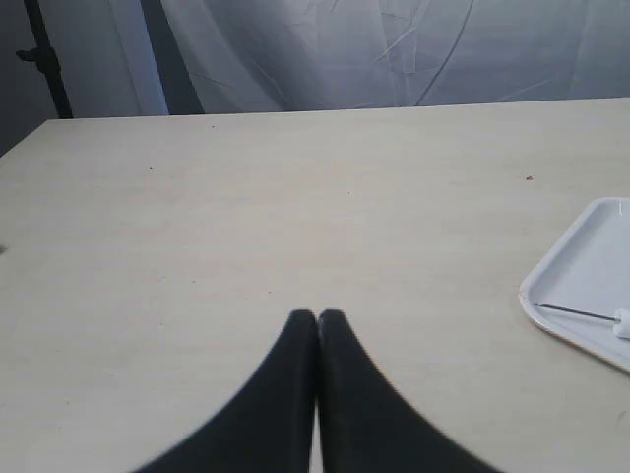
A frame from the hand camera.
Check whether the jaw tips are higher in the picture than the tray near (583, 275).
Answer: no
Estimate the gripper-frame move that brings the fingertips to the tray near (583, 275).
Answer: right by 20.0 centimeters; down by 9.9 centimeters; forward by 22.6 centimeters
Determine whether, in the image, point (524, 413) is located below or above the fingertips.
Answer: below
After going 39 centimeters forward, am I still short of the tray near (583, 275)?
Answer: no
